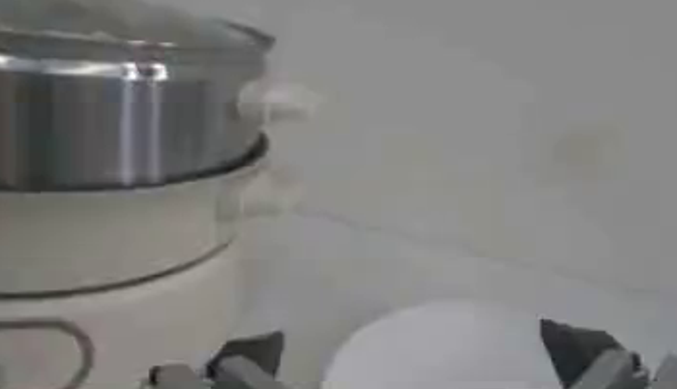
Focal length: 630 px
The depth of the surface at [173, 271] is 0.375 metres.
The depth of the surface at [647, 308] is 0.629 metres.
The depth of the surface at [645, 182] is 0.639 metres.
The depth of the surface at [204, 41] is 0.339 metres.
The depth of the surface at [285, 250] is 0.652 metres.
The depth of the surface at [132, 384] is 0.370 metres.
